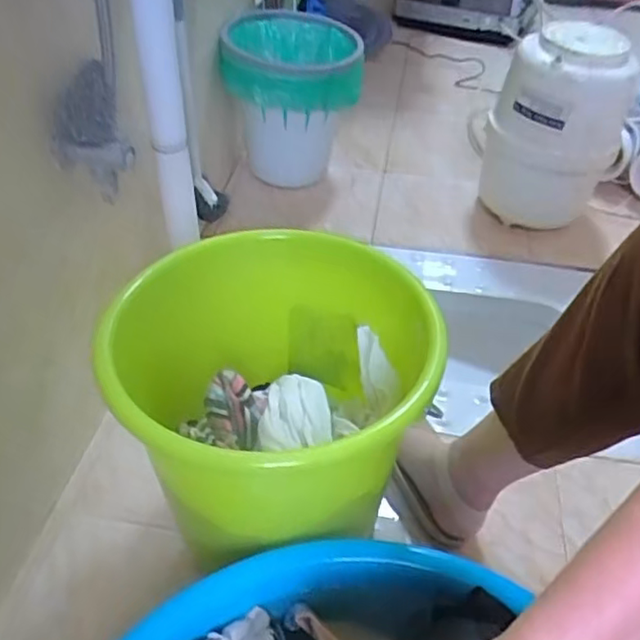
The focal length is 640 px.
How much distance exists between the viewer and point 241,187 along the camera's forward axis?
1.334 m

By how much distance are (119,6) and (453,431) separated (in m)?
0.678

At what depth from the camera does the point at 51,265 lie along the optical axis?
0.691m

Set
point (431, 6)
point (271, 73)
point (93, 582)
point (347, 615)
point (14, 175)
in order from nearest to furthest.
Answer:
point (347, 615)
point (14, 175)
point (93, 582)
point (271, 73)
point (431, 6)

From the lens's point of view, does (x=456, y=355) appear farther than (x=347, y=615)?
Yes

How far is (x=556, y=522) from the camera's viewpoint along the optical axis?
79.4cm

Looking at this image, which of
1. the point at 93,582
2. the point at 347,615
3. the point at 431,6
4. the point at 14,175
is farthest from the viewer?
the point at 431,6

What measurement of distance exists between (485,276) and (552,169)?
0.710 ft

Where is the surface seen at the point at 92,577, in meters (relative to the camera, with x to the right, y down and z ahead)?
(-0.253, 0.286, 0.715)

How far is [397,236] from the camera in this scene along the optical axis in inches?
48.62

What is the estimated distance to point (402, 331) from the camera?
0.748m

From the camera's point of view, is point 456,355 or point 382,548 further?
point 456,355

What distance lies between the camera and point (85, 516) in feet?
2.550

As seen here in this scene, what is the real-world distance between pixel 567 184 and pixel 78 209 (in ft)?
2.808

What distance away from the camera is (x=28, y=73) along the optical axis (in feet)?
2.075

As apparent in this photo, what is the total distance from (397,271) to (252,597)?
35.5cm

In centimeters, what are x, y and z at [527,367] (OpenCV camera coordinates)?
(19.7, 4.5, 60.5)

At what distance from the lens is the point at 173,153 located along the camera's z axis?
89.2 cm

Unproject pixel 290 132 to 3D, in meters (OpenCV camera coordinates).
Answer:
(-0.057, -0.362, 1.238)

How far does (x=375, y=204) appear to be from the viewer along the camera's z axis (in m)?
1.352

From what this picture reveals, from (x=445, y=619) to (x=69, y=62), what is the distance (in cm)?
65.0

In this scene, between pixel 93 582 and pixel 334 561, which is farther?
pixel 93 582

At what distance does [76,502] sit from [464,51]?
169.6 cm
